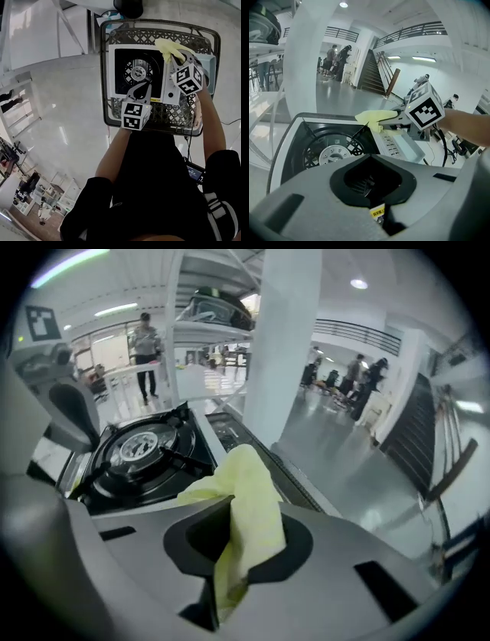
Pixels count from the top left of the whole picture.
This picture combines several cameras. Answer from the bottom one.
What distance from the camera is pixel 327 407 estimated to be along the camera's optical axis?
2270 mm

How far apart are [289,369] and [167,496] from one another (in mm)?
741

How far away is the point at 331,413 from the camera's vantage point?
208.6cm

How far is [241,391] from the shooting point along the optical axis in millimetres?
778

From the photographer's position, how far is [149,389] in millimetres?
1787

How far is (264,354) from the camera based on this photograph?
0.52 metres

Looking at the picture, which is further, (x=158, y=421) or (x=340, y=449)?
(x=340, y=449)

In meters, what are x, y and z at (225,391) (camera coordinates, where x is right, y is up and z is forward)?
(-0.127, 0.365, 0.805)

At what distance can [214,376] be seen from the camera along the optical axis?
1141 mm

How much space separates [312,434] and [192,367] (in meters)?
1.96

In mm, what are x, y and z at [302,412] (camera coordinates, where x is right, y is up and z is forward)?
(1053, 493, 1860)

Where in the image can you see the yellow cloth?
(246, 501)

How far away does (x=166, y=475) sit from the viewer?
12.4cm

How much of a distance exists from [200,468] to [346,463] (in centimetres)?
155.1

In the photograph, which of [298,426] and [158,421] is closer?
[158,421]

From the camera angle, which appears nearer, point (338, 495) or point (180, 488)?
point (180, 488)

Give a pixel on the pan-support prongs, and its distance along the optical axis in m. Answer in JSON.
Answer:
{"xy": [172, 454], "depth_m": 0.141}

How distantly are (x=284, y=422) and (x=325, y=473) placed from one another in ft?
2.14

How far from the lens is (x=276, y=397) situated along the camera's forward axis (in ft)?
2.19
